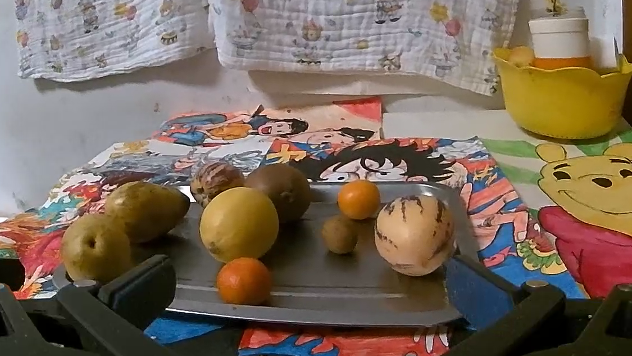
(1) To bring the small orange ball-shaped fruit at (242, 281) into the middle of the view after focusing on the small brown round fruit at (339, 233), should I tell the operator to pan left or right?
Solution: Left.
(2) If the small orange ball-shaped fruit at (242, 281) got shoved away from the small brown round fruit at (339, 233), would it move to the right from the camera's view?
Solution: No.
